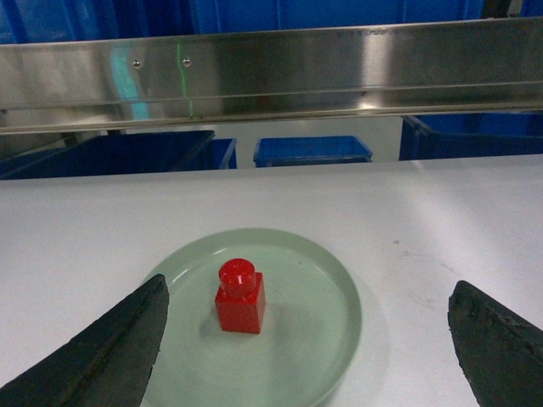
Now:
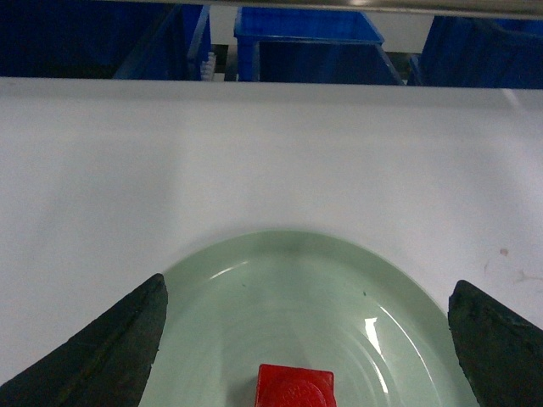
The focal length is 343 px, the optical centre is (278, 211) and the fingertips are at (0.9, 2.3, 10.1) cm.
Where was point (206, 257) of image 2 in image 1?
[204, 243]
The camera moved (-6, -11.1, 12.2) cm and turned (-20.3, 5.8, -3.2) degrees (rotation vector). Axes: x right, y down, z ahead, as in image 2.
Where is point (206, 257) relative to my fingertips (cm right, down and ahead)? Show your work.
In image 1: (204, 243)
Lens distortion: small
With the camera's turn undone = (204, 243) rotated by (20.3, -5.8, 3.2) degrees = (165, 113)
Shift in y = 113 − 257 = -144 px
Pixels from centre = 113 − 211 = -98 px
Depth = (focal length × move down − pixels from centre × move ahead) / shift = (343 × (-11.1) − (-98) × 12.2) / (-144) = (-3807.3 − (-1195.6)) / (-144) = -2611.7 / (-144) = 18.1 cm
Right of the camera = (x − centre x) × depth / focal length = (206 − 278) × 18.1 / 343 = -3.8 cm
Down from the camera = (y − centre y) × depth / focal length = (257 − 211) × 18.1 / 343 = 2.4 cm
Offset = (right, down, depth) − fingertips = (-3.8, 2.4, 18.1) − (0.9, 2.3, 10.1) = (-4.7, 0.1, 8.0) cm
Between the fingers? no
